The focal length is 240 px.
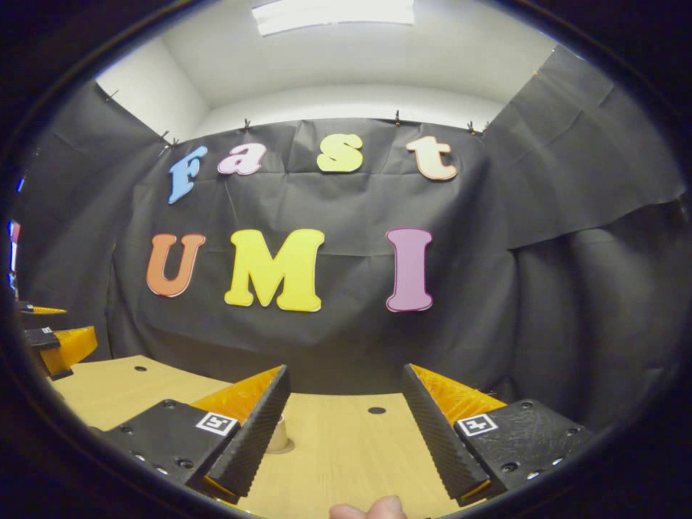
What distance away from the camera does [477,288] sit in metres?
0.721

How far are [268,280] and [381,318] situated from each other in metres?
0.407

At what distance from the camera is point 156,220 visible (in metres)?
0.869

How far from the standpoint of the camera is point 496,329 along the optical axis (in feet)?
2.171

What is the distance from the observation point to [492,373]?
625 mm

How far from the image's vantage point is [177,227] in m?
0.848

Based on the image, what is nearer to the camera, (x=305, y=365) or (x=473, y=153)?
(x=305, y=365)

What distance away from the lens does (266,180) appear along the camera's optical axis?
893mm

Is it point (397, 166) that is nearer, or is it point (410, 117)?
point (397, 166)

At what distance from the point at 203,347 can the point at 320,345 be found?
0.453 meters

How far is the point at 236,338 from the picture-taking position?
696 mm

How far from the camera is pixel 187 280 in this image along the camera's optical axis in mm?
765

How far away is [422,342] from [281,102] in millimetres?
2078

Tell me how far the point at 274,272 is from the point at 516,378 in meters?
1.008

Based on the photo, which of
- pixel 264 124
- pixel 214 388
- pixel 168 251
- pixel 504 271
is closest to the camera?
pixel 214 388

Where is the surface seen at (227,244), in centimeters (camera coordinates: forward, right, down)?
(81.1, -45.9, -6.7)

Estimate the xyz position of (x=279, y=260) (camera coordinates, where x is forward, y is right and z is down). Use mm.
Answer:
(781, -232, 3)

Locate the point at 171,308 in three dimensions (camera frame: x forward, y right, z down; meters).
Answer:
(0.722, -0.712, 0.217)

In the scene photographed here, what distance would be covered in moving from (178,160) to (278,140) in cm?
69.7

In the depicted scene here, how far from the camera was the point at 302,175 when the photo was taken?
0.896 m

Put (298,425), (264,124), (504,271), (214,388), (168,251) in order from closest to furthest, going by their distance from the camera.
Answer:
(298,425), (214,388), (504,271), (168,251), (264,124)

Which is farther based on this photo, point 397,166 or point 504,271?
point 397,166

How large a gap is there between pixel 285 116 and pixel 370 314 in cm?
128.0
